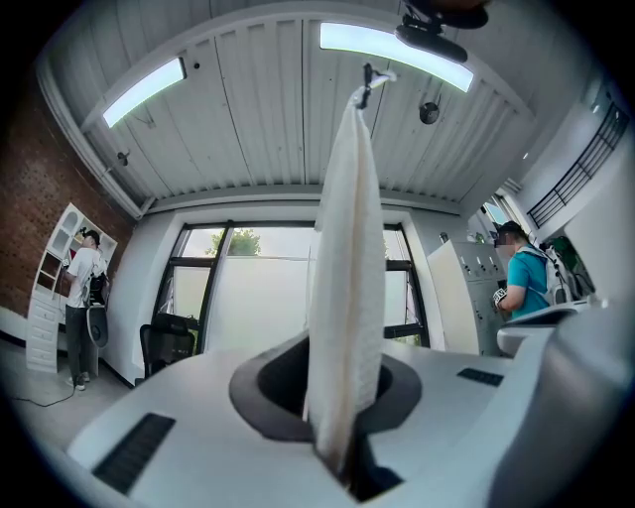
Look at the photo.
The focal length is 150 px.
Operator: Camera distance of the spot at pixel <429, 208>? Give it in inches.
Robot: approximately 75.2in
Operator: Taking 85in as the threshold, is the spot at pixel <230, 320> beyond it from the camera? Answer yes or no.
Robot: no
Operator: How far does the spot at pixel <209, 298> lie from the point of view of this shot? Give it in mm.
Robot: approximately 1547mm
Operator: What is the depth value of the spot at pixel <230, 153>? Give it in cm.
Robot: approximately 142.6cm
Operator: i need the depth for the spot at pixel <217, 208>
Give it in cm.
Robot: approximately 185.4cm
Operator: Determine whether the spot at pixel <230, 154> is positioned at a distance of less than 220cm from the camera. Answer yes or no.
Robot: yes
